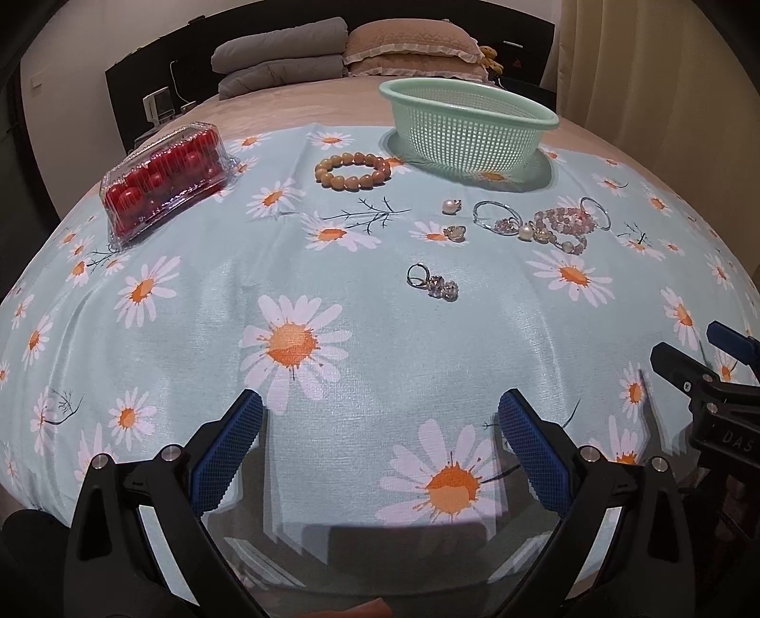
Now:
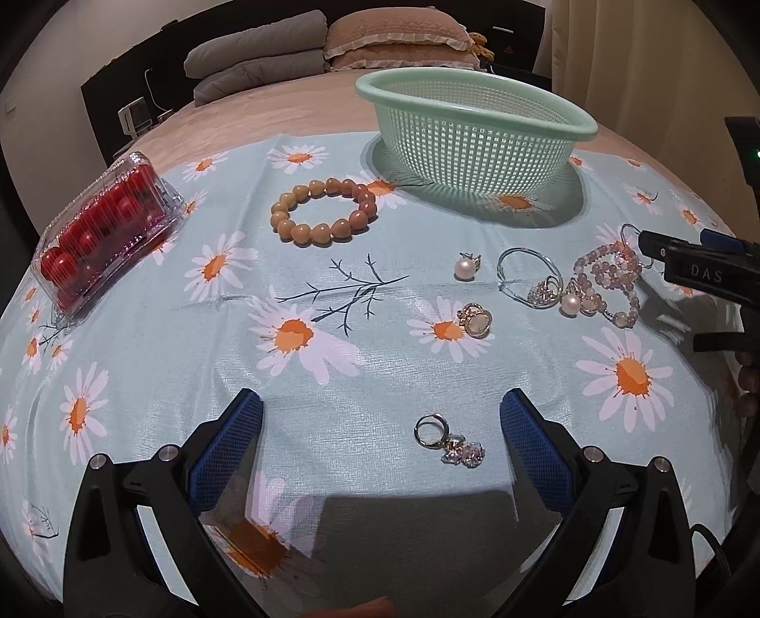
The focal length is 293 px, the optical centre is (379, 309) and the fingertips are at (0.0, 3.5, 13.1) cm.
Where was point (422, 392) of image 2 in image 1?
[417, 259]
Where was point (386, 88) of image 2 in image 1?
[401, 93]
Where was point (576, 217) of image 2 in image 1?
[541, 189]
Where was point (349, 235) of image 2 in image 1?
[371, 186]
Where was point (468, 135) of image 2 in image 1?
[461, 126]
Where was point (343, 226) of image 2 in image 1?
[368, 179]
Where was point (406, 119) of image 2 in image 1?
[414, 114]
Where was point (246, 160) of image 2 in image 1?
[287, 140]
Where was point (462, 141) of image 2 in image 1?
[457, 131]
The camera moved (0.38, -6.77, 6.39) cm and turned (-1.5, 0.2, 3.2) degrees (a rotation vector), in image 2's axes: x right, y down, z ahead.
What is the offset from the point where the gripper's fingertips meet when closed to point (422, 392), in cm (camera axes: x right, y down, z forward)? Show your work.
Match in image 1: (417, 259)
Lens distortion: small
With the camera's turn undone = (417, 259) rotated by (1.5, -0.2, -3.2) degrees = (413, 249)
Shift in y = 249 - 392 = -143 px
Pixels from centre = 249 - 309 = -60 px
Depth = (focal length × move down - pixels from centre × move ahead) / shift = (293 × (-6.77) - (-60) × 6.39) / (-143) = (-1983.61 - (-383.4)) / (-143) = -1600.21 / (-143) = 11.2 cm
Right of the camera = (x - centre x) × depth / focal length = (422 - 379) × 11.2 / 293 = 1.6 cm
Down from the camera = (y - centre y) × depth / focal length = (392 - 309) × 11.2 / 293 = 3.2 cm
From the fingertips = (right, down, depth) - fingertips = (1.6, 3.2, 11.2) - (0.0, 3.5, 13.1) = (1.6, -0.3, -1.9) cm
If I closed now, would that point be between the fingertips? yes
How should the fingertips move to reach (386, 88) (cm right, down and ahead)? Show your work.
Match in image 1: (401, 93)
Lens distortion: too large to triangulate
Depth by eye ≈ 22.4 cm
Right of the camera ≈ 0.7 cm
Down from the camera ≈ -21.3 cm
From the fingertips = (right, down, depth) - fingertips = (0.7, -21.3, 22.4) - (0.0, 3.5, 13.1) = (0.7, -24.8, 9.3) cm
If I closed now, would that point be between the fingertips? no
